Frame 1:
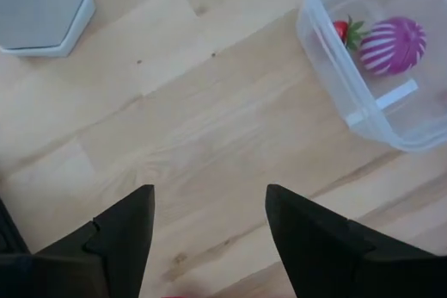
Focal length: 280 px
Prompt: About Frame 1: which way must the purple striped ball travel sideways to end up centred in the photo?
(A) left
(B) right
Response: (A)

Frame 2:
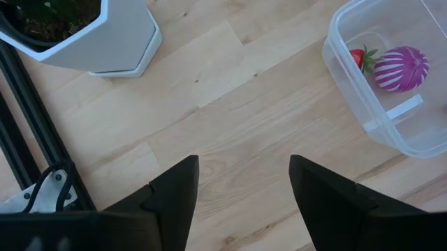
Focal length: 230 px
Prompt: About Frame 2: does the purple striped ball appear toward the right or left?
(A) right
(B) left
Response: (A)

